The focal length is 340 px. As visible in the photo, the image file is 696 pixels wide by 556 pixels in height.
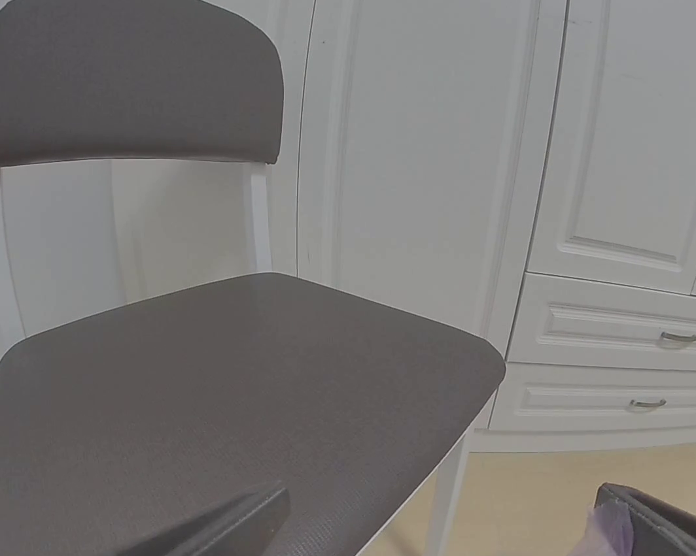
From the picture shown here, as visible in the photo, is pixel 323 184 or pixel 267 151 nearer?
pixel 267 151

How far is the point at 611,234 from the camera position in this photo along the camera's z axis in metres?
0.486

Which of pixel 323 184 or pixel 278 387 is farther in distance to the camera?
pixel 323 184

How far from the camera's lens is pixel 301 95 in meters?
0.528

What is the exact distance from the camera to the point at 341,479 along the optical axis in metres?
0.148

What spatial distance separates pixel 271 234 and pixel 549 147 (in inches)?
19.18

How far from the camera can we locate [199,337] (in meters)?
0.290

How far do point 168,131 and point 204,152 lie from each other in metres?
0.053

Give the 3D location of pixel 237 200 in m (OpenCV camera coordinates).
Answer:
(-0.188, -0.132, 0.582)

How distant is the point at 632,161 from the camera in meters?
0.446

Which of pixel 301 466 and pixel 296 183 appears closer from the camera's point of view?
pixel 301 466

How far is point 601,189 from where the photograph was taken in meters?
0.472

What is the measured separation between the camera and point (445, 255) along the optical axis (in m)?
0.558

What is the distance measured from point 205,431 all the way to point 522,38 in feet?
2.083

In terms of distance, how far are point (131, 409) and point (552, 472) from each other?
79.4 centimetres

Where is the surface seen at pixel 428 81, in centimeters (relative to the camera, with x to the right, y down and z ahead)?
(11.0, -31.0, 48.7)

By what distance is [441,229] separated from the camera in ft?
1.796

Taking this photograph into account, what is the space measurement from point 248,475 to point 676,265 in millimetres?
764

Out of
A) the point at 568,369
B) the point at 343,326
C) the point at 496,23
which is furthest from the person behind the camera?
the point at 568,369

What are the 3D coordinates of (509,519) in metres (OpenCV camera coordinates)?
(0.290, 0.465, 0.496)

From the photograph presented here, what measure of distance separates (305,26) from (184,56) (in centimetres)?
22.9

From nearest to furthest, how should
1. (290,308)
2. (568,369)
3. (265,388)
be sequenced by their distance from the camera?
(265,388) → (290,308) → (568,369)

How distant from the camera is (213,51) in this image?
1.257ft
